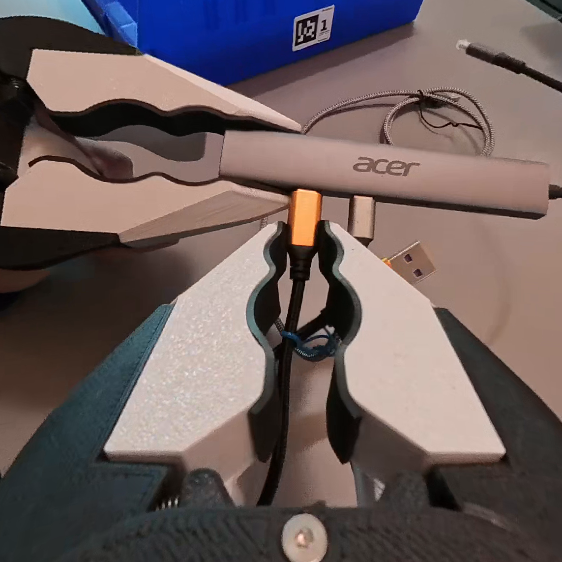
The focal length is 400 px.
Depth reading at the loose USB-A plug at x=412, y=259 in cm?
About 16.2 centimeters.
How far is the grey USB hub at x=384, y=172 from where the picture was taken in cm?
About 13.8 centimeters.
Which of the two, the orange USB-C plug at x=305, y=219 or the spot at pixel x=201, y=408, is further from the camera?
Farther: the orange USB-C plug at x=305, y=219
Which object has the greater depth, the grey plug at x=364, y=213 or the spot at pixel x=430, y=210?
The spot at pixel x=430, y=210 sits farther back.
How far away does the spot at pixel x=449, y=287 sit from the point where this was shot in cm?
Somewhere near 24.5 centimeters.
